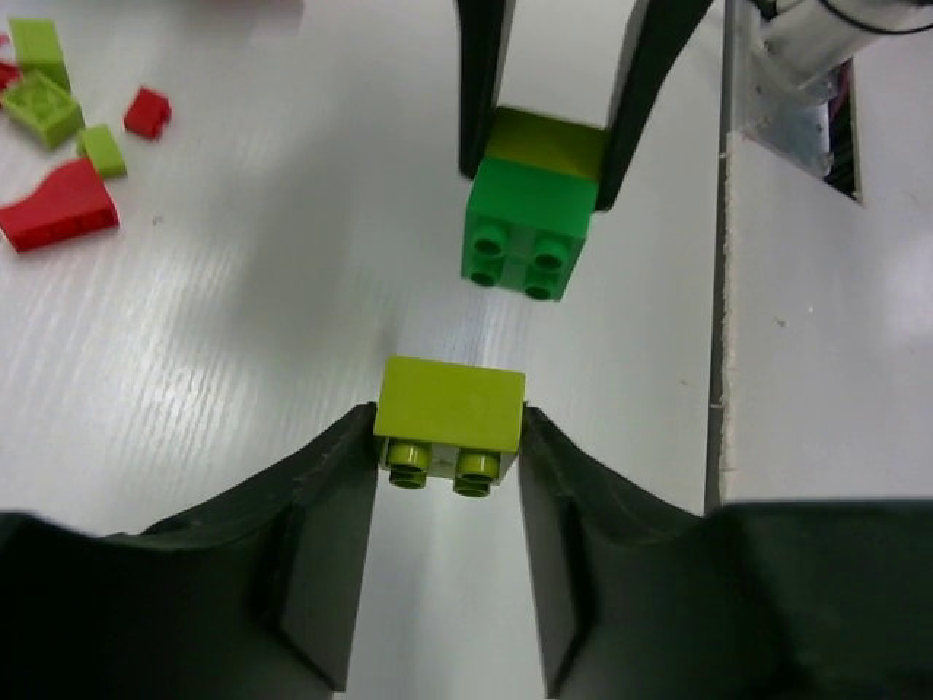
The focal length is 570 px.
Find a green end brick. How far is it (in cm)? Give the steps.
Pixel: (95, 142)
Edges: (87, 129), (111, 177)
Apparent size = sqrt((111 - 87)^2 + (177 - 129)^2) = 54 px
Real size: about 1.8 cm
Depth = focal length * real size / apparent size = 570 * 1.8 / 54 = 19.0 cm
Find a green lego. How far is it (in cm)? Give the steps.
Pixel: (448, 419)
Edges: (376, 418), (519, 438)
Apparent size = sqrt((519 - 376)^2 + (438 - 418)^2) = 144 px
Real size: about 3.1 cm
Depth = focal length * real size / apparent size = 570 * 3.1 / 144 = 12.3 cm
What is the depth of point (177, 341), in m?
0.20
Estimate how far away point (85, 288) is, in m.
0.19
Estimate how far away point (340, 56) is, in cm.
25.8
